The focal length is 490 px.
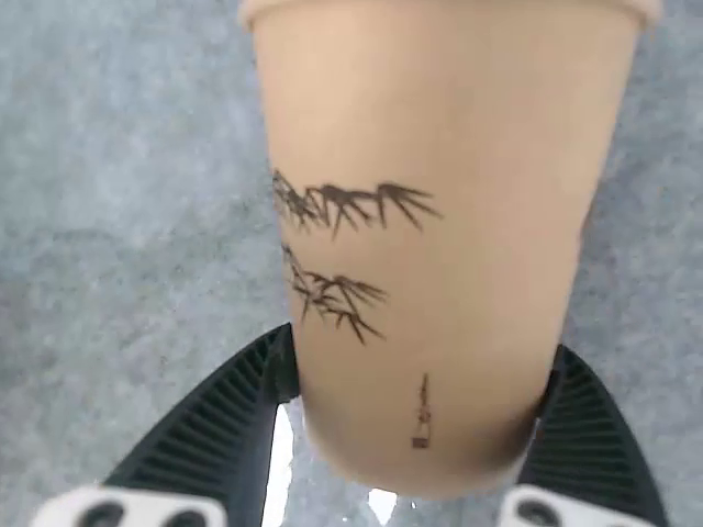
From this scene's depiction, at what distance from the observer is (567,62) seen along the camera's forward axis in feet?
0.215

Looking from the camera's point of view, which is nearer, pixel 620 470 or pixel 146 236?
pixel 620 470

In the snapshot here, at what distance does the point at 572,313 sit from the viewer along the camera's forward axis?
0.459 feet

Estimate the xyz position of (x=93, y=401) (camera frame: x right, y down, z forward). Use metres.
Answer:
(-0.082, 0.042, 0.151)

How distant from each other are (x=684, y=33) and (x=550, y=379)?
9.6 centimetres

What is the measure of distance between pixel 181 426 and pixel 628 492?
77 millimetres

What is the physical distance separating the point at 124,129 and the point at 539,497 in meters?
0.134

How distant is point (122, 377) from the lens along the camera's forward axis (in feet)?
0.491

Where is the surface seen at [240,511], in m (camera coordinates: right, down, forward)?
(-0.020, 0.040, 0.081)

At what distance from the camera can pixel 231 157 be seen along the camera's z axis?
138mm

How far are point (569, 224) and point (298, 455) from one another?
0.357ft

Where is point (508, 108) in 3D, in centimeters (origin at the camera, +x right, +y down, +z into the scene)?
(1.9, -2.1, 6.6)

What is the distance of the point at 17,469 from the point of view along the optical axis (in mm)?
156

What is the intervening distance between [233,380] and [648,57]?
130 mm

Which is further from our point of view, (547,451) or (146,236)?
(146,236)

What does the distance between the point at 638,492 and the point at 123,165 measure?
0.142 metres

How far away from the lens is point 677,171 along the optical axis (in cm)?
13.2

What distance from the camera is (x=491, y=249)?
76 mm

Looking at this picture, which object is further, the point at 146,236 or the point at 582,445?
the point at 146,236

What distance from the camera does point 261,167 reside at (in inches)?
5.43

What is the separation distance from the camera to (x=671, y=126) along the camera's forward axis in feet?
0.428
